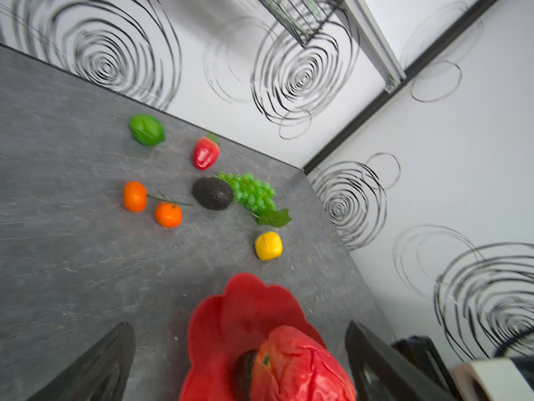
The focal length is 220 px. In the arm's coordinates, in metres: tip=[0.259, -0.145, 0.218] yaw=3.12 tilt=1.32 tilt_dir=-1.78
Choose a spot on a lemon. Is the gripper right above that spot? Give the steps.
Lemon: at (269, 247)
Where the gripper would land: below the image
Gap right in the image ≈ 0.198 m
Gap up in the image ≈ 0.225 m
Image right, in the arm's axes = (cos(yaw), sin(yaw)) = (cos(3.12), sin(3.12)) = (-1.000, 0.022)
Image up, in the arm's axes = (-sin(yaw), cos(yaw)) = (-0.022, -1.000)
Move = gap right × image right + gap up × image up = 0.198 × (-1.000, 0.022) + 0.225 × (-0.022, -1.000) = (-0.203, -0.221) m
Target = tip + move = (0.259, -0.145) + (-0.203, -0.221) = (0.056, -0.366) m
Distance to move = √((-0.203)² + (-0.221)²) = 0.300 m
Lined up (within 0.02 m)? 0.300 ≥ 0.02, so no
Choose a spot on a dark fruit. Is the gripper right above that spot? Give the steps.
Dark fruit: at (213, 194)
Where the gripper would land: below the image
Gap right in the image ≈ 0.066 m
Gap up in the image ≈ 0.281 m
Image right, in the arm's axes = (cos(yaw), sin(yaw)) = (cos(3.12), sin(3.12)) = (-1.000, 0.022)
Image up, in the arm's axes = (-sin(yaw), cos(yaw)) = (-0.022, -1.000)
Move = gap right × image right + gap up × image up = 0.066 × (-1.000, 0.022) + 0.281 × (-0.022, -1.000) = (-0.072, -0.280) m
Target = tip + move = (0.259, -0.145) + (-0.072, -0.280) = (0.187, -0.425) m
Distance to move = √((-0.072)² + (-0.280)²) = 0.289 m
Lined up (within 0.02 m)? 0.289 ≥ 0.02, so no
